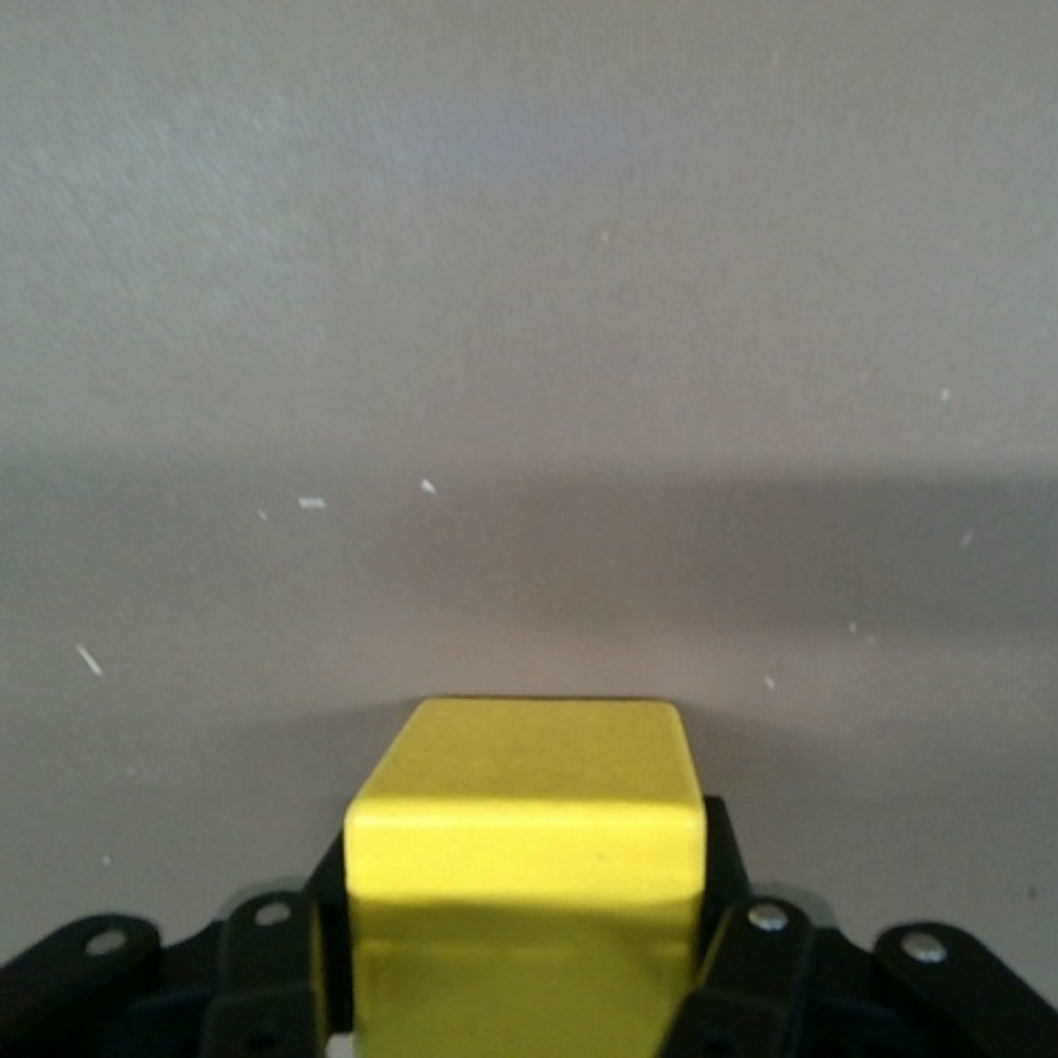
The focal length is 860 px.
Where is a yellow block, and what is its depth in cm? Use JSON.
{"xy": [527, 836], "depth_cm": 11.5}
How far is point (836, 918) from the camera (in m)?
0.173
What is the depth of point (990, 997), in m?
0.097
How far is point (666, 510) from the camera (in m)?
0.155
